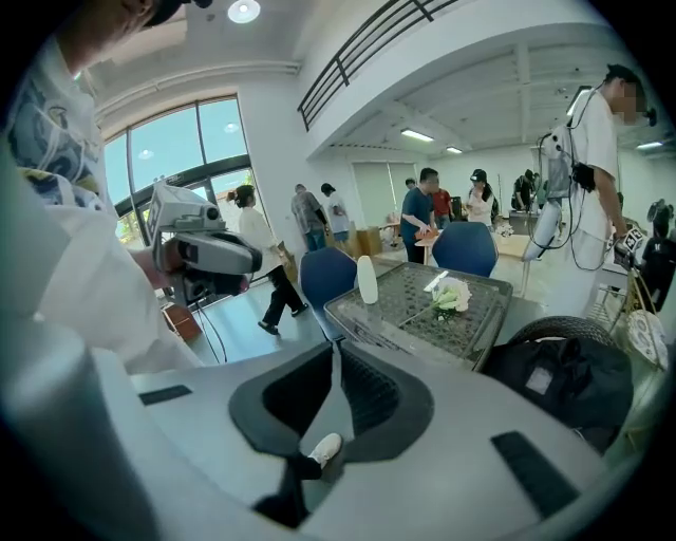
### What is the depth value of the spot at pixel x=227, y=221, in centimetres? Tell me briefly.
It's 289.1 centimeters away.

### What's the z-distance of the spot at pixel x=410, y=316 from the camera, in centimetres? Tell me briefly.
That's 55.3 centimeters.

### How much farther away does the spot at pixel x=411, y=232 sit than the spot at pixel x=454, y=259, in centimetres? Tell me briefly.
The spot at pixel x=411, y=232 is farther by 103.6 centimeters.

